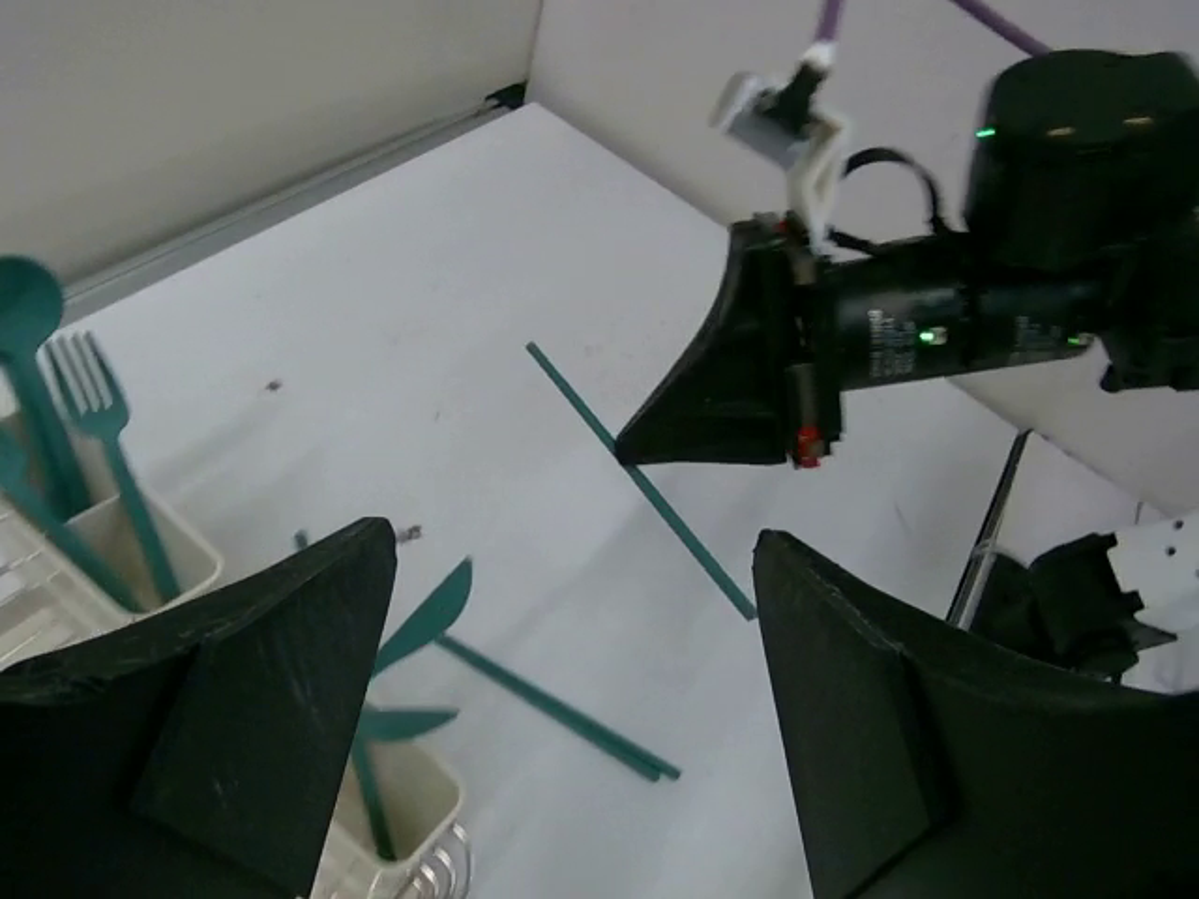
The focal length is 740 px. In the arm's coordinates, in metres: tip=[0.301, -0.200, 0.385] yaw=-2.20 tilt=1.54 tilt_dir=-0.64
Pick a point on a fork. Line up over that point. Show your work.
Fork: at (103, 422)
Spot straight below the gripper: (464, 778)
Error right in the picture ≈ -0.176 m
Error up in the picture ≈ 0.127 m
Picture right, in the arm's axes = (cos(yaw), sin(yaw)) = (cos(-2.20), sin(-2.20)) = (-0.589, -0.808)
Picture up, in the arm's axes = (-sin(yaw), cos(yaw)) = (0.808, -0.589)
Move = error right × picture right + error up × picture up = -0.176 × (-0.589, -0.808) + 0.127 × (0.808, -0.589) = (0.206, 0.067) m
New position = tip + move = (0.301, -0.200) + (0.206, 0.067) = (0.507, -0.133) m
Distance to move = √(0.206² + 0.067²) = 0.217 m
Lined up already (within 0.02 m)? 0.217 ≥ 0.02, so no
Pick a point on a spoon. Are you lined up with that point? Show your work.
Spoon: at (29, 338)
Spot straight below the gripper: (464, 778)
Error right in the picture ≈ -0.217 m
Error up in the picture ≈ 0.161 m
Picture right, in the arm's axes = (cos(yaw), sin(yaw)) = (cos(-2.20), sin(-2.20)) = (-0.589, -0.808)
Picture up, in the arm's axes = (-sin(yaw), cos(yaw)) = (0.808, -0.589)
Move = error right × picture right + error up × picture up = -0.217 × (-0.589, -0.808) + 0.161 × (0.808, -0.589) = (0.258, 0.081) m
New position = tip + move = (0.301, -0.200) + (0.258, 0.081) = (0.559, -0.119) m
Distance to move = √(0.258² + 0.081²) = 0.270 m
Lined up (within 0.02 m)? 0.270 ≥ 0.02, so no
